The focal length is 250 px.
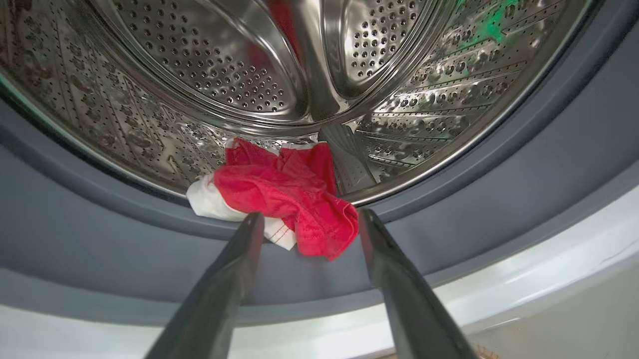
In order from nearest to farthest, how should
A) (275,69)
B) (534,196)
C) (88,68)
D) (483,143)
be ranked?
(534,196)
(483,143)
(88,68)
(275,69)

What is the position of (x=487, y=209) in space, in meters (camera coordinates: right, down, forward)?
(0.113, 0.024, 0.160)

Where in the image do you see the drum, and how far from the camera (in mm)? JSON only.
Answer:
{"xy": [199, 64], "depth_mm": 311}

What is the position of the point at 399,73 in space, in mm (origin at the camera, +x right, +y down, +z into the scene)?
(113, -141, 339)

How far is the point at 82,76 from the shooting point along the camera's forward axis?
0.22 meters

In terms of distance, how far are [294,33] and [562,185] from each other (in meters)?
0.31

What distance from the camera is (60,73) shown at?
0.20 metres

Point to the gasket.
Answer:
(100, 234)

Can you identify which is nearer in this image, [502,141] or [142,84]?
[502,141]

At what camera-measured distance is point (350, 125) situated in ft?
1.28

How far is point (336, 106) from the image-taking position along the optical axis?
38.6 cm

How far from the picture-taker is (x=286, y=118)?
385mm

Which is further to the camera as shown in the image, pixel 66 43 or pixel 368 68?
pixel 368 68

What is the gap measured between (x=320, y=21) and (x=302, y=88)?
0.09 metres

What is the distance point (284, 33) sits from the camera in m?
0.31

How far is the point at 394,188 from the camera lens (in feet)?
0.77

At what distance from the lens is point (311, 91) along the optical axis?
0.37 meters

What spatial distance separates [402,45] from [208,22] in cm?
25.1

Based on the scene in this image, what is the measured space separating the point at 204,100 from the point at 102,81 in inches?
4.45

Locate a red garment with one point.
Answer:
[284,199]
